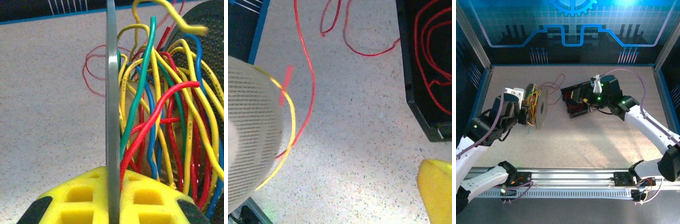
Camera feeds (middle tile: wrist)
- Relative to my fingertips, how far to the side is the black tray located at (404, 50)?
- 10.6 centimeters right
- The black tray located at (404, 50) — how far ahead of the fingertips along the approach axis?
- 18.0 centimeters
